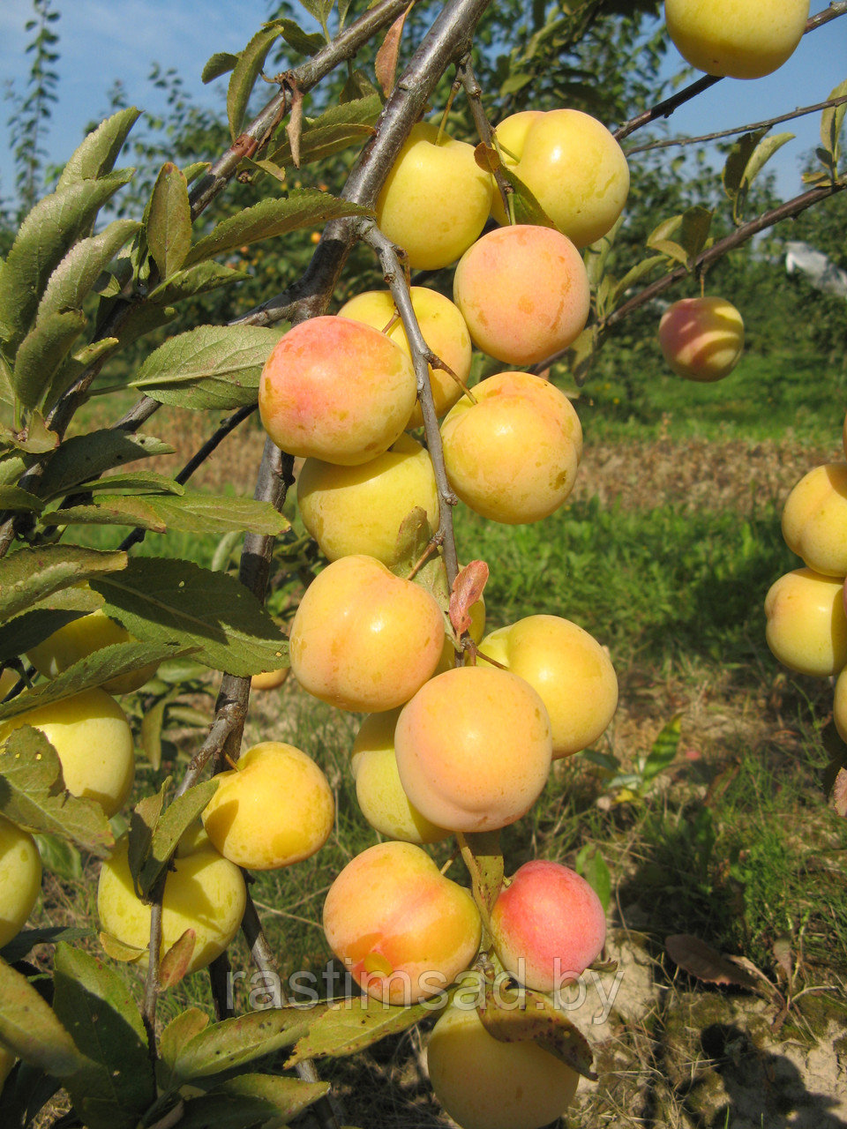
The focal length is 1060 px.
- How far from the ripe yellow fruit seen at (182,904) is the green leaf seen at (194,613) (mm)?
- around 76mm
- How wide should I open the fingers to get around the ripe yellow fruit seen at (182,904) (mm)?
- around 39mm
